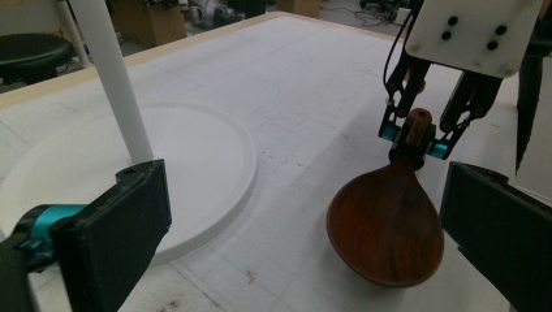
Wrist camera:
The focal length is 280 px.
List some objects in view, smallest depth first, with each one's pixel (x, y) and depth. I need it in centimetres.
1. white round stand: [210, 159]; 25.8 cm
2. black round stool: [30, 59]; 92.9 cm
3. cardboard box: [151, 26]; 205.7 cm

